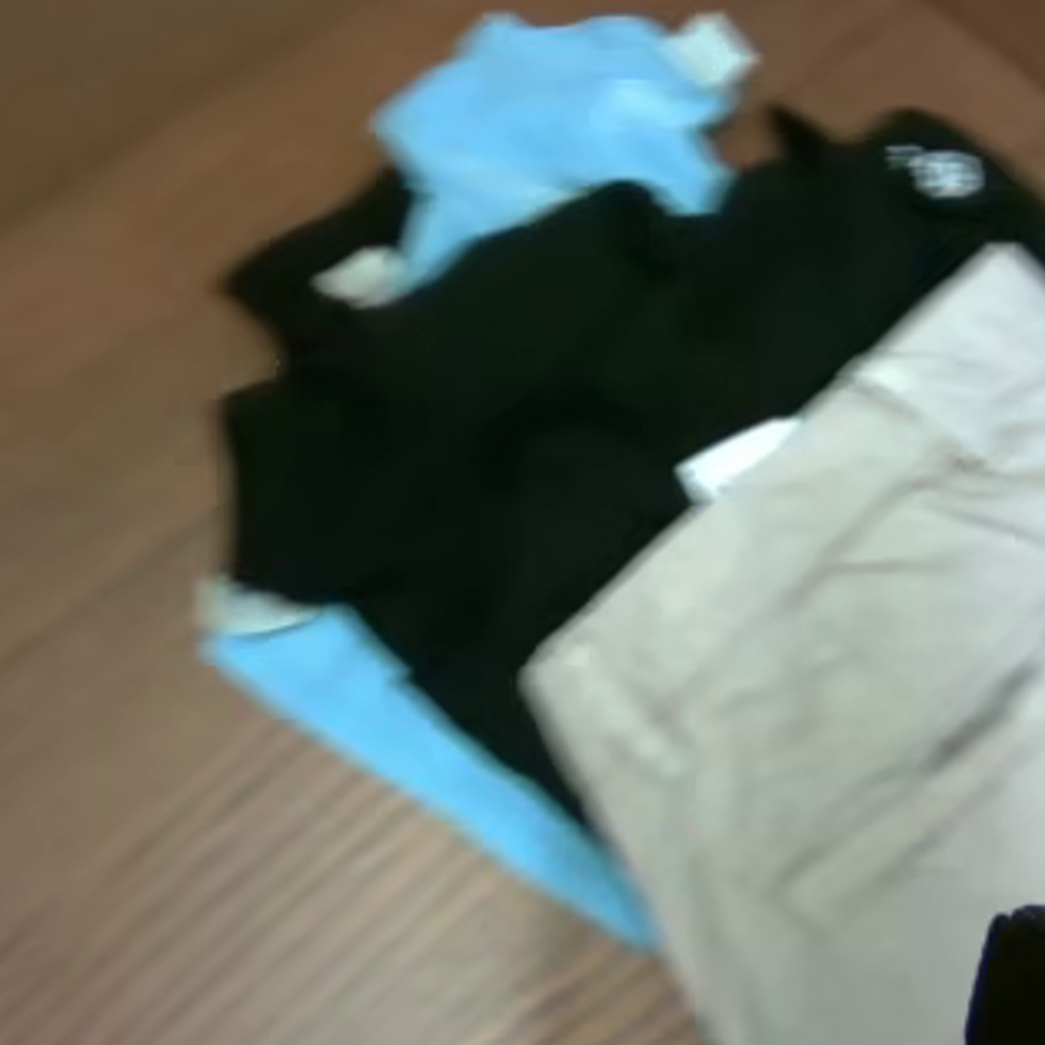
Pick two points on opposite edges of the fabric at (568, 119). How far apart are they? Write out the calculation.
Physical size ≈ 13.6 cm
Endpoints: (397, 163), (713, 83)
Size in pixels = sqrt((713 - 397)^2 + (163 - 83)^2) = 326 px
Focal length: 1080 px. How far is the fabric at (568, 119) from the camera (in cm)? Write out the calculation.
Depth = focal length * physical size / size in pixels = 1080 * 13.6 / 326 = 45.1 cm
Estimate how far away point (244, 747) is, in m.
0.380
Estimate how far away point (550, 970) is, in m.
0.346
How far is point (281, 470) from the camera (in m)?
0.358
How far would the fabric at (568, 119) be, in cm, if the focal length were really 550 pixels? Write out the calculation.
Depth = focal length * physical size / size in pixels = 550 * 13.6 / 326 = 22.9 cm
